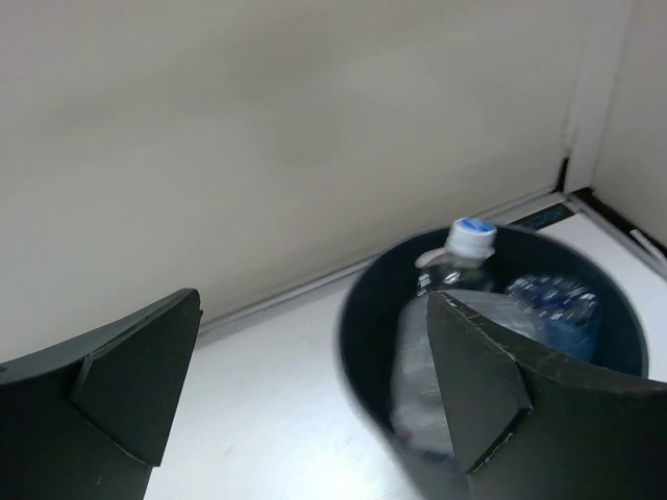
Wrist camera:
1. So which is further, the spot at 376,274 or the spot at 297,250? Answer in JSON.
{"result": "spot at 297,250"}
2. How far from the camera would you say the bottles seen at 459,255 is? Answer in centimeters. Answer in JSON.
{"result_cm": 30.6}
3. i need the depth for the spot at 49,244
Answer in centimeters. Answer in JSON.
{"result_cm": 48.7}
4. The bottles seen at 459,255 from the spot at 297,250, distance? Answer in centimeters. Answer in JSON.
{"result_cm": 33.5}
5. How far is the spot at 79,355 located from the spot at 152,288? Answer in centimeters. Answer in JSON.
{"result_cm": 52.9}
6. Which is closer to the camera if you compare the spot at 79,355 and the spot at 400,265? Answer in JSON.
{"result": "spot at 79,355"}
